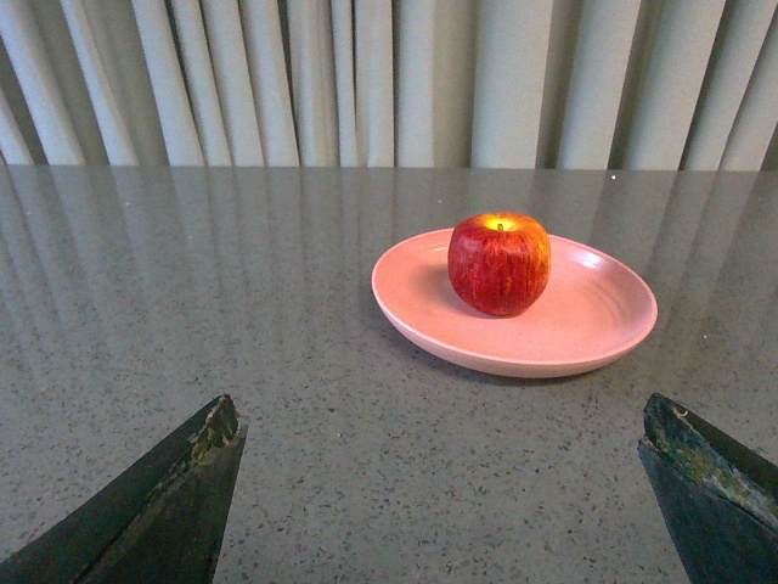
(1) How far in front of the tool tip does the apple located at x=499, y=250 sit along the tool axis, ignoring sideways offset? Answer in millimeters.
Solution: about 206mm
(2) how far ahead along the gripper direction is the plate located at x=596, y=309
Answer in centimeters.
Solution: about 22cm
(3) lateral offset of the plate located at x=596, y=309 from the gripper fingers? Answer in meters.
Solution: right 0.14m
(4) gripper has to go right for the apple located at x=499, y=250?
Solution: yes
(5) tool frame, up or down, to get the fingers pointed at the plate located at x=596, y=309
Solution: down
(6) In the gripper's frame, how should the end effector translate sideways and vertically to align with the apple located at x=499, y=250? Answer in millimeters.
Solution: right 62mm, then down 58mm
